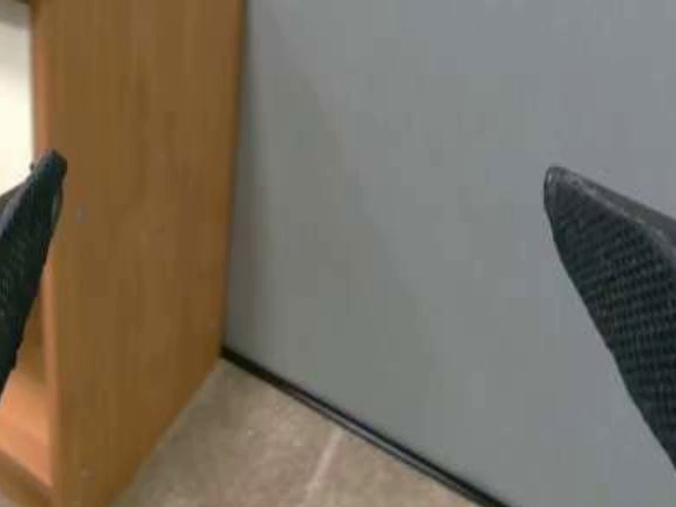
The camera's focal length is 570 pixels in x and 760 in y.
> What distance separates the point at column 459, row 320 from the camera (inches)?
25.8in
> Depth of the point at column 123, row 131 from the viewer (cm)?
47.5cm
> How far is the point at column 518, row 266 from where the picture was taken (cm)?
61.3cm
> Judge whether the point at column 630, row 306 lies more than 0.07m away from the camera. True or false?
true
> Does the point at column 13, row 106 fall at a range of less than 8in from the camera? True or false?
false
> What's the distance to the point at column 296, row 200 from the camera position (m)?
0.693m
